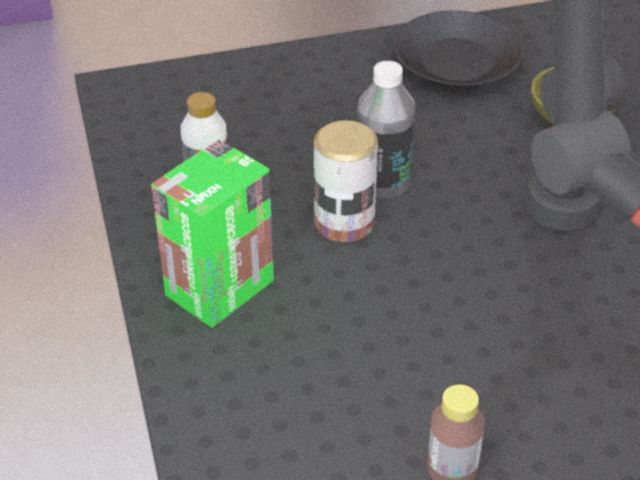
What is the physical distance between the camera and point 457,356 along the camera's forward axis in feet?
3.977

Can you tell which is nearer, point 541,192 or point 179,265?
point 179,265

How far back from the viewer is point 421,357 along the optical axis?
3.974 ft

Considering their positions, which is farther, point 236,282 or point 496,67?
point 496,67

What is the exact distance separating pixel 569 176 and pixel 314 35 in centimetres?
182.8

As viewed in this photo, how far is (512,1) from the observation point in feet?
9.619

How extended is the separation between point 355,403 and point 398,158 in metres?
0.308

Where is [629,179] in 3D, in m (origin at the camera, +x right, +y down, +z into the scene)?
(0.270, -0.053, 1.065)

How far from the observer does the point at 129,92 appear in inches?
60.15

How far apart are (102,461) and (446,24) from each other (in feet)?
2.928

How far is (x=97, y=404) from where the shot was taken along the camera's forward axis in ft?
6.707

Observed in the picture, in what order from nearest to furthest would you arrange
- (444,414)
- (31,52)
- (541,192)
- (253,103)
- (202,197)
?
(444,414) → (202,197) → (541,192) → (253,103) → (31,52)

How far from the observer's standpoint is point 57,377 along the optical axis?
208.7cm

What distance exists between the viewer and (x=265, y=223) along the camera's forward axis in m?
1.224

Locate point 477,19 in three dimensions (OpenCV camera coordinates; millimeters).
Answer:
(207, -290, 1610)

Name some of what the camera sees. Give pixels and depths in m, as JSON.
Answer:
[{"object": "box", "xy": [214, 231], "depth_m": 1.162}]

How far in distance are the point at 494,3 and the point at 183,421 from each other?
1995mm

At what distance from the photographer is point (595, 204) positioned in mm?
1330
